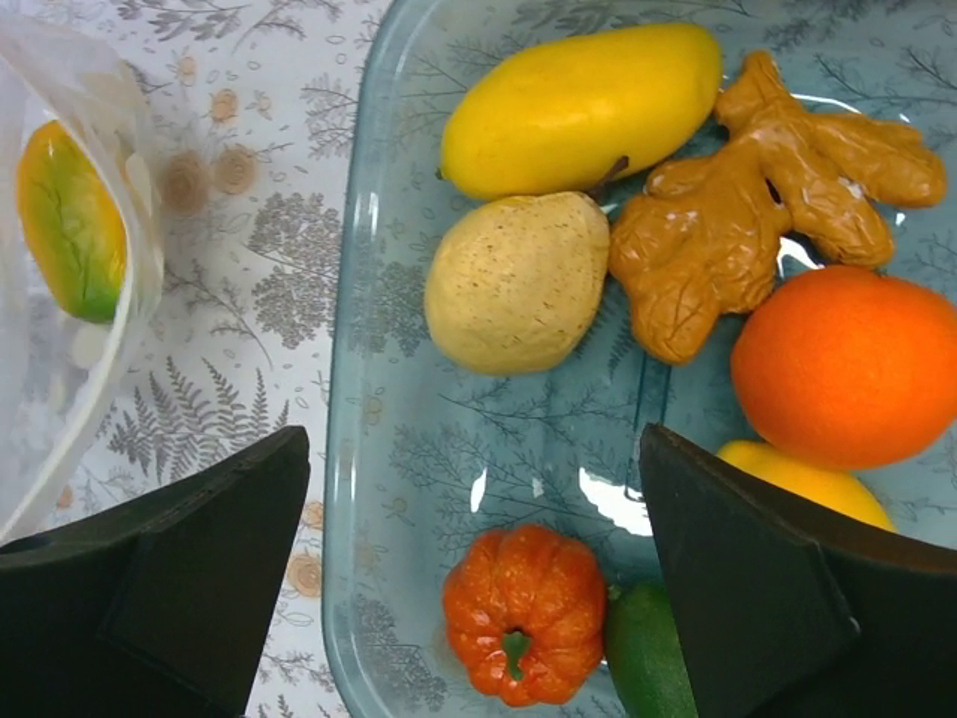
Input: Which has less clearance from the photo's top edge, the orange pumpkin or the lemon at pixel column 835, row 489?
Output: the lemon
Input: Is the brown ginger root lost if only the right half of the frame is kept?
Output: no
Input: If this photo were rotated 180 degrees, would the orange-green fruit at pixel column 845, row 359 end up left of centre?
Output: yes
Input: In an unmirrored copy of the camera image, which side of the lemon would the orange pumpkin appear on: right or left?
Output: left
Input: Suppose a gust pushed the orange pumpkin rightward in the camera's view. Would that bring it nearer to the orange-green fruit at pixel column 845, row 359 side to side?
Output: yes
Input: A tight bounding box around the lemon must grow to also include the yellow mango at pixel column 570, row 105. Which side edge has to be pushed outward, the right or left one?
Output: left
